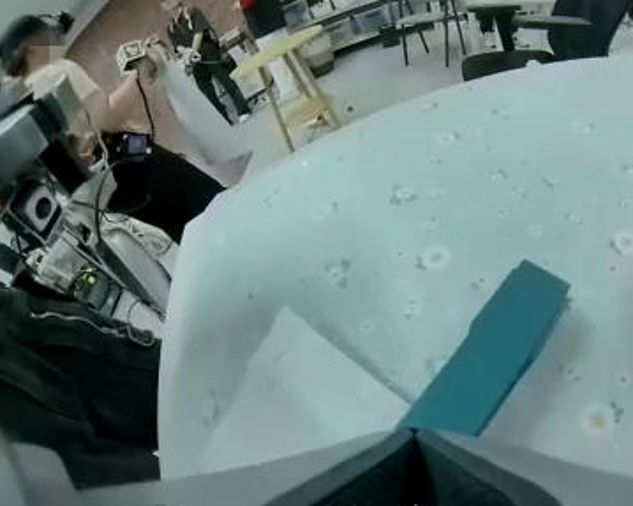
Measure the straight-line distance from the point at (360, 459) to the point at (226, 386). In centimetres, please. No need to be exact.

That's roughly 18 cm.

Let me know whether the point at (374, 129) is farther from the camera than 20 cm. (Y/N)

Y

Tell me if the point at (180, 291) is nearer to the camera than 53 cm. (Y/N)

Y

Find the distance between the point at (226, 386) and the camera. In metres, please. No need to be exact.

0.22 m, roughly.

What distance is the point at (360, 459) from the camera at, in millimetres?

Roughly 71 mm.

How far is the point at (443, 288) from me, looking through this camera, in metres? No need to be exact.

0.16 m or so.

